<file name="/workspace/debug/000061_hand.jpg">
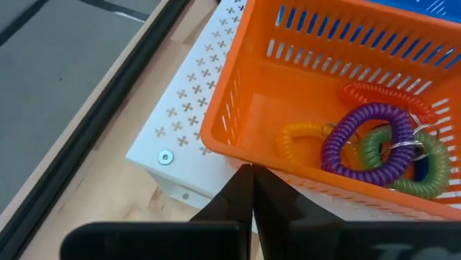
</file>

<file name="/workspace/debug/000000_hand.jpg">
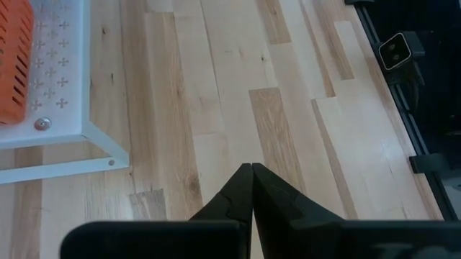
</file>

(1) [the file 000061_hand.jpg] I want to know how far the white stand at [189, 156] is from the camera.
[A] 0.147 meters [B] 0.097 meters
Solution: [A] 0.147 meters
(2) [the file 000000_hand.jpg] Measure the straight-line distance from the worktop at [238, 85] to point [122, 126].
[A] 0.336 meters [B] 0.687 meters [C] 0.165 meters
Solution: [C] 0.165 meters
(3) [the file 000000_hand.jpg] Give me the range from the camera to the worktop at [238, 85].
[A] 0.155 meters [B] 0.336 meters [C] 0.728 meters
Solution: [B] 0.336 meters
